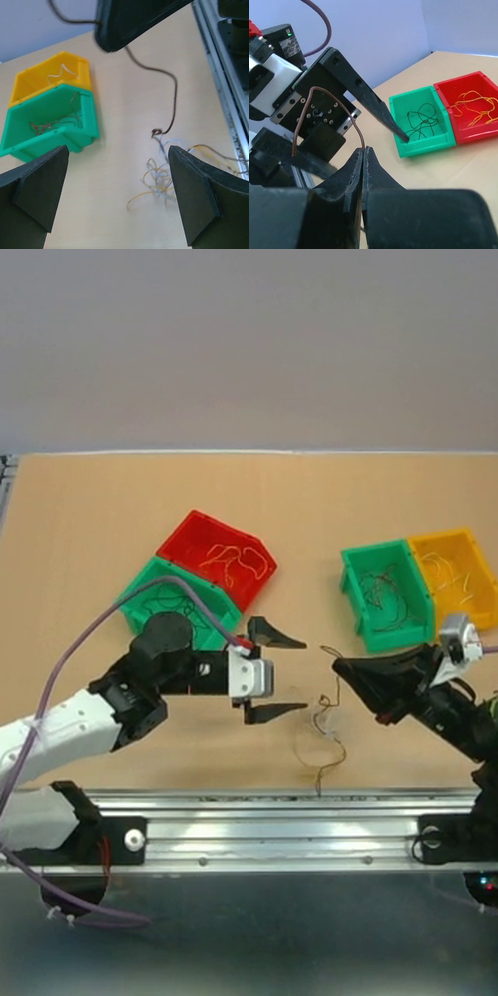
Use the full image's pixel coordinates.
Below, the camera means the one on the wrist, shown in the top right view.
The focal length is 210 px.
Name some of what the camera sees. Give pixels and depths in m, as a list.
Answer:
- green bin [420,122]: 0.550 m
- red bin [475,106]: 0.522 m

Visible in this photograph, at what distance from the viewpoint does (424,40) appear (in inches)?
35.90

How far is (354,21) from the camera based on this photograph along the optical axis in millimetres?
736

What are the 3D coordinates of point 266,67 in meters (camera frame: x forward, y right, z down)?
(0.194, -0.102, -0.055)

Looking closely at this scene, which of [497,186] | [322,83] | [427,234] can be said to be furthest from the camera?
[497,186]

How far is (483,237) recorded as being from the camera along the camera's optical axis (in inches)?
1.15

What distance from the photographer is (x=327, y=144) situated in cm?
25.0

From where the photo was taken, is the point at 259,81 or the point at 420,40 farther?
the point at 420,40

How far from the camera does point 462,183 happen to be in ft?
1.23

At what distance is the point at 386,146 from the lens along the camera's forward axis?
52.7cm

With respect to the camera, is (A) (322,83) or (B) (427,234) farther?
(A) (322,83)

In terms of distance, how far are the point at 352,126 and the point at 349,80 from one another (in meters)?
0.44

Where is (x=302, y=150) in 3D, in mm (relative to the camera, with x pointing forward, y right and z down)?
(220, -77, 28)

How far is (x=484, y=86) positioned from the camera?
485 millimetres

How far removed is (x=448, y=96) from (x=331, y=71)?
413 mm

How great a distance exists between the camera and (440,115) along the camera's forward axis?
45.7cm

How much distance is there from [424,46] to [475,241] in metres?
0.99

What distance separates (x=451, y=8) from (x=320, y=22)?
46.8cm
